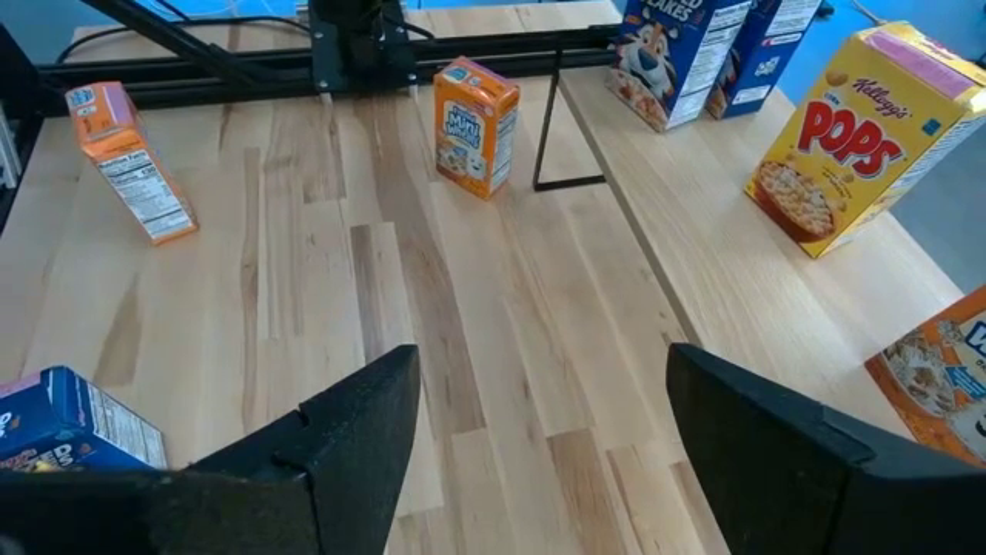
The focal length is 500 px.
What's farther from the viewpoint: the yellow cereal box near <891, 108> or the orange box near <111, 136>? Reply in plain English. The orange box, I'd say.
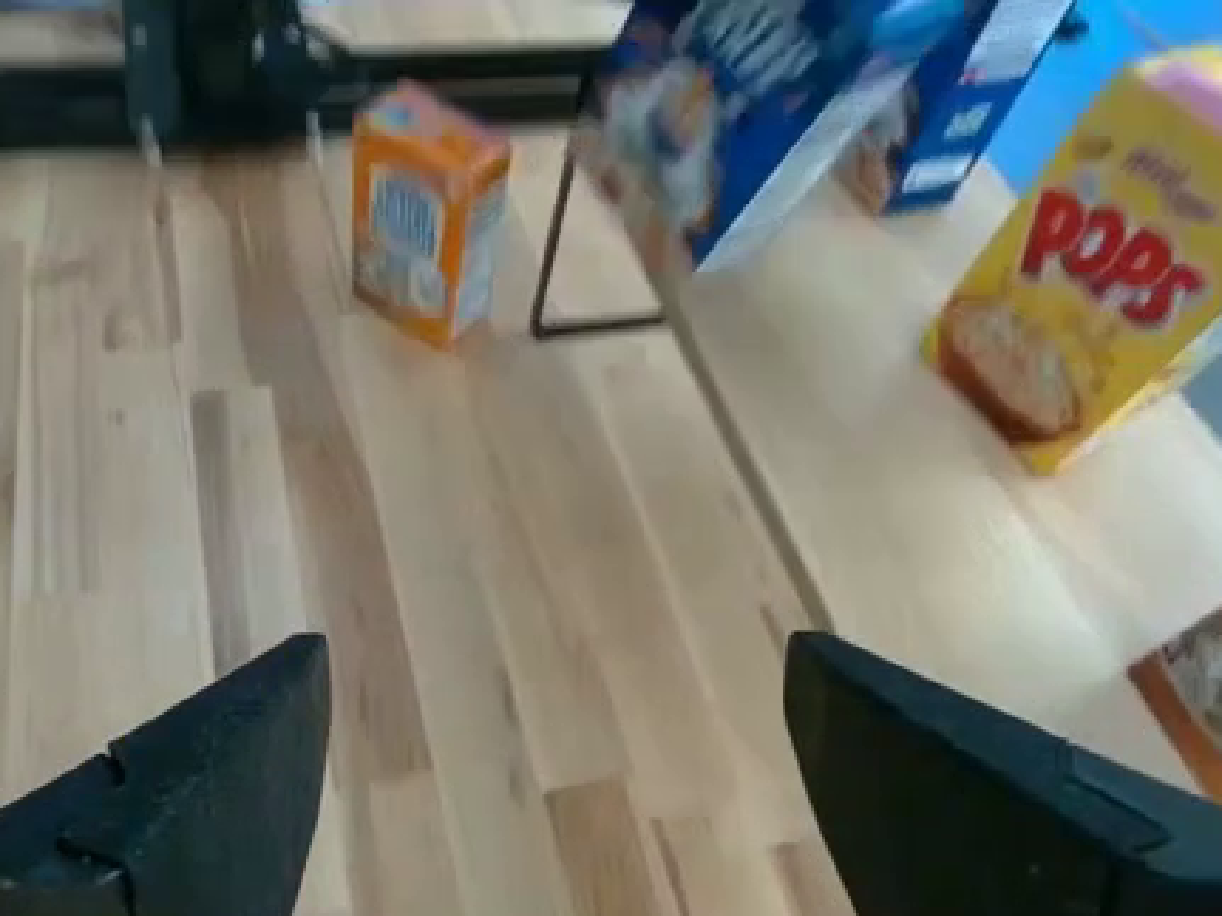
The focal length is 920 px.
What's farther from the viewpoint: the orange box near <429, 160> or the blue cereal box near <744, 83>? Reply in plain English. The orange box, I'd say.
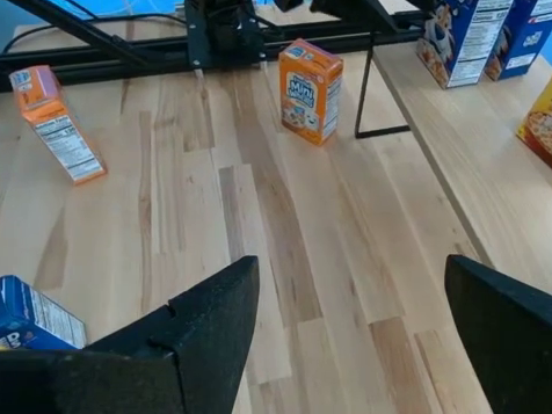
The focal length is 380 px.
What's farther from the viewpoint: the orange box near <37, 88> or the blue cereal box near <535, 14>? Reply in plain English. The orange box, I'd say.
